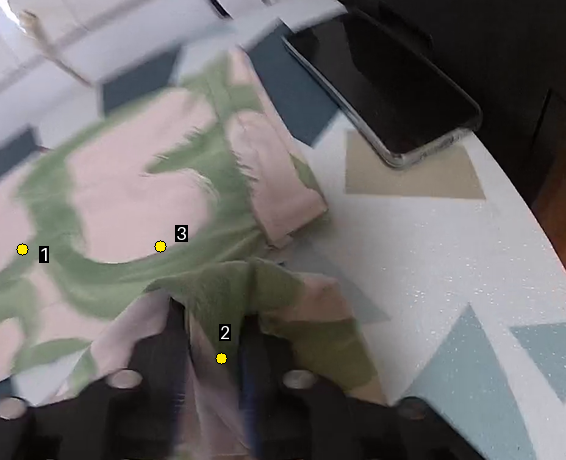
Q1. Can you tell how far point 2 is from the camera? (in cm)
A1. 10

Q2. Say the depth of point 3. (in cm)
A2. 20

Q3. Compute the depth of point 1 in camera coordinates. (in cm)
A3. 23

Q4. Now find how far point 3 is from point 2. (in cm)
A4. 12

